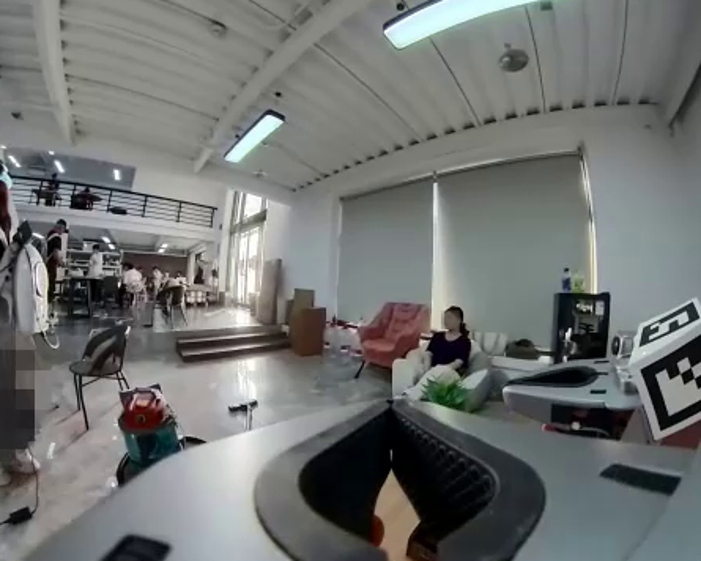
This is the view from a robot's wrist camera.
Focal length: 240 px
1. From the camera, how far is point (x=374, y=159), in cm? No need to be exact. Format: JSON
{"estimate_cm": 320}
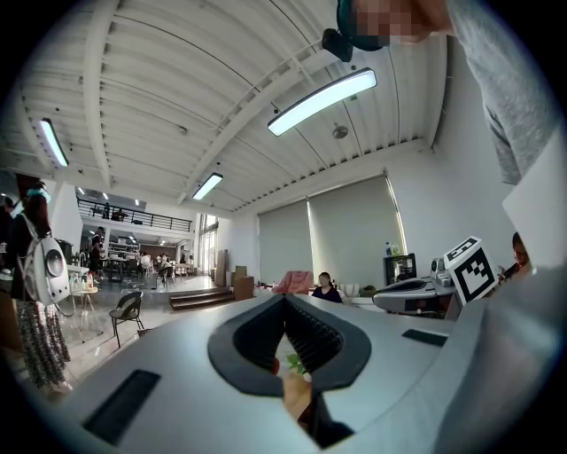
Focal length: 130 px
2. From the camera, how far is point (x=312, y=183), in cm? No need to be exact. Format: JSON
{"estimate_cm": 279}
